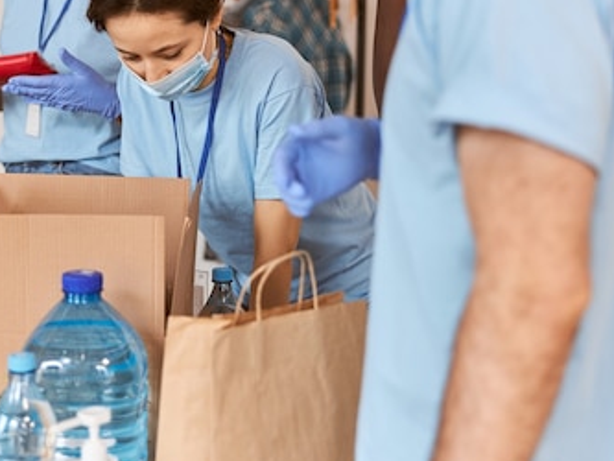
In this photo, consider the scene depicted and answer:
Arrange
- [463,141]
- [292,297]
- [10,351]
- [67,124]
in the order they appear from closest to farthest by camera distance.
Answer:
[463,141] → [10,351] → [292,297] → [67,124]

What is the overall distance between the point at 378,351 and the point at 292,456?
35cm

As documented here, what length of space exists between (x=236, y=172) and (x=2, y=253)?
1.61 feet

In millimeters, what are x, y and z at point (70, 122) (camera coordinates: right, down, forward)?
(-437, -200, 2258)

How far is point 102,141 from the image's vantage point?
2.25 metres

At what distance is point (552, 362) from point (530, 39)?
21 centimetres

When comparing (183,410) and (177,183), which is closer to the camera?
(183,410)

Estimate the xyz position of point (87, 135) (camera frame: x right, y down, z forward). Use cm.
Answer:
(-41, -18, 225)

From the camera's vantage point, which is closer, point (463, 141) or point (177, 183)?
point (463, 141)

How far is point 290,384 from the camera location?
122 cm

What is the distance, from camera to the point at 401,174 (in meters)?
0.88

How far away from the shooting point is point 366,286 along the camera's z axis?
1.88 m

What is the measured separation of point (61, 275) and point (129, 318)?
10 centimetres

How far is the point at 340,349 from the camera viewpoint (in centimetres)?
126

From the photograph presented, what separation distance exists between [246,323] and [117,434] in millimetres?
232

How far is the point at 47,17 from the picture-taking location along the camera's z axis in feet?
7.45

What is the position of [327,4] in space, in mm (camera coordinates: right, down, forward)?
(57, -633, 3439)

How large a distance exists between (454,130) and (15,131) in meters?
1.63

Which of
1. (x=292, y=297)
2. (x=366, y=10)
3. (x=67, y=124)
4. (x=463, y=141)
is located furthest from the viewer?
(x=366, y=10)

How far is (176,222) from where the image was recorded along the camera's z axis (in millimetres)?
1563

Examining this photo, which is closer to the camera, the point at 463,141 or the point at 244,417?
the point at 463,141

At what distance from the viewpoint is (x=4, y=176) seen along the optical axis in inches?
62.4

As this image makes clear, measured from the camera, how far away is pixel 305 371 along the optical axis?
1229 mm
